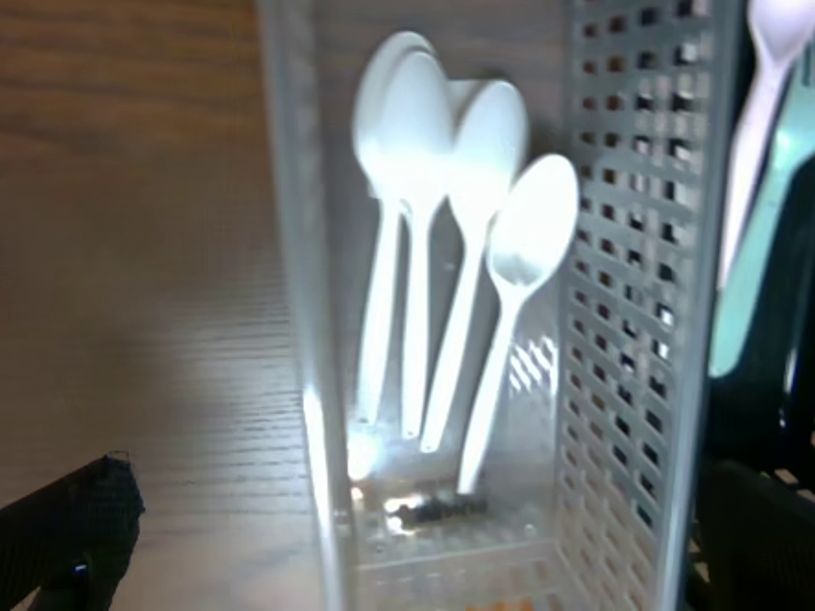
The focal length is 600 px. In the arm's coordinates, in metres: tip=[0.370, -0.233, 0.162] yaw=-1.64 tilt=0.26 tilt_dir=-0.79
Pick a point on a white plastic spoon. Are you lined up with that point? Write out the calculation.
White plastic spoon: at (530, 234)
Going straight down, the gripper lands at: (340, 258)
Offset right in the picture ~ 0.079 m
Offset up in the picture ~ 0.012 m
Picture right, in the arm's axes = (cos(yaw), sin(yaw)) = (cos(-1.64), sin(-1.64)) = (-0.069, -0.998)
Picture up, in the arm's axes = (-sin(yaw), cos(yaw)) = (0.998, -0.069)
Move = offset right * picture right + offset up * picture up = 0.079 * (-0.069, -0.998) + 0.012 * (0.998, -0.069) = (0.007, -0.080) m
Target = tip + move = (0.370, -0.233) + (0.007, -0.080) = (0.377, -0.313) m
Length of the move = sqrt(0.007**2 + (-0.080)**2) = 0.080 m
Lined up (within 0.02 m)? 0.080 >= 0.02, so no
